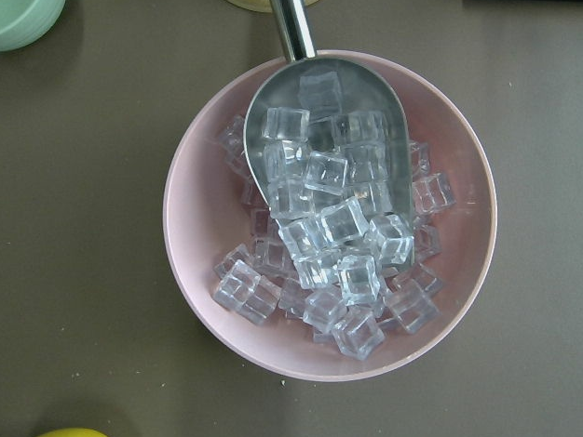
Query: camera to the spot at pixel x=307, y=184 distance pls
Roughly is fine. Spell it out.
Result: Twenty-seven centimetres.
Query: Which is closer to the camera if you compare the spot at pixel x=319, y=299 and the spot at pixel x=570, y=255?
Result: The spot at pixel x=319, y=299.
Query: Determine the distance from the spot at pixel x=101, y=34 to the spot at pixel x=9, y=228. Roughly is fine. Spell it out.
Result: Nineteen centimetres.
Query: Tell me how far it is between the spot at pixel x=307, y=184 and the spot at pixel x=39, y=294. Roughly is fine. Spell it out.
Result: Twenty-six centimetres.
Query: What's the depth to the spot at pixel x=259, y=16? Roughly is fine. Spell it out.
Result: Thirty-seven centimetres.
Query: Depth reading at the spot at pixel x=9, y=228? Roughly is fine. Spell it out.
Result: Thirty-seven centimetres.
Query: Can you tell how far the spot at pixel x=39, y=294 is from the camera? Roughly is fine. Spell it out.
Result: Thirty-seven centimetres.
